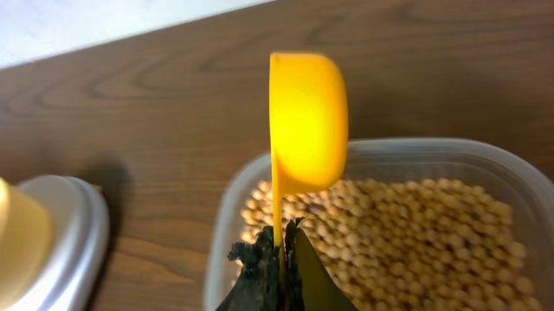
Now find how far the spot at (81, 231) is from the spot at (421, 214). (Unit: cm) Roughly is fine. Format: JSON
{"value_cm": 26}
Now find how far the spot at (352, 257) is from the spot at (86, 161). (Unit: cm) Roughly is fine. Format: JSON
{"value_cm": 32}
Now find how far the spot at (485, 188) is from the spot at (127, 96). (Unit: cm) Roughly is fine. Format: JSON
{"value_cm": 39}
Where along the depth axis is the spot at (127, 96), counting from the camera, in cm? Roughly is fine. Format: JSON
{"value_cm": 37}
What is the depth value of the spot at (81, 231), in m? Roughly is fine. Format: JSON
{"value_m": 0.24}
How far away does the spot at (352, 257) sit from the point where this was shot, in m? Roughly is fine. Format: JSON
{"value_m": 0.16}
